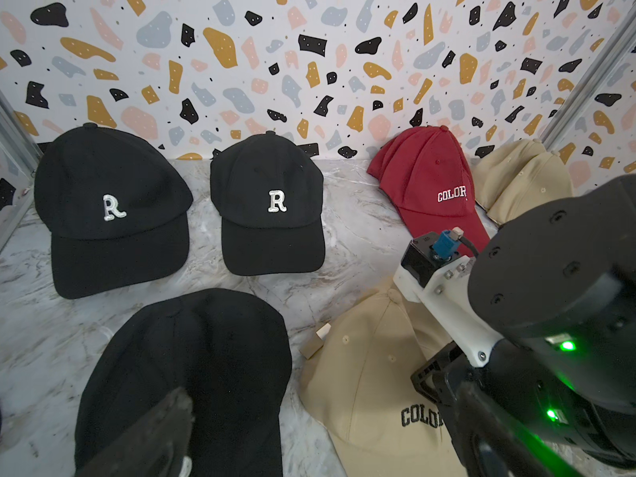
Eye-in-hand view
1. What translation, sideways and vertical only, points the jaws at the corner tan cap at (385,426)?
Right 5.8 centimetres, down 15.3 centimetres.
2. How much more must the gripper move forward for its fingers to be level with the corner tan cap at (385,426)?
About 8.3 centimetres.
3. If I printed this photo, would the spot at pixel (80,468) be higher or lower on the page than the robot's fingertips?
Lower.
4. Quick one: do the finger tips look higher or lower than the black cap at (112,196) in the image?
Lower.
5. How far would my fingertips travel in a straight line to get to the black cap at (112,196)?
About 39.3 centimetres.
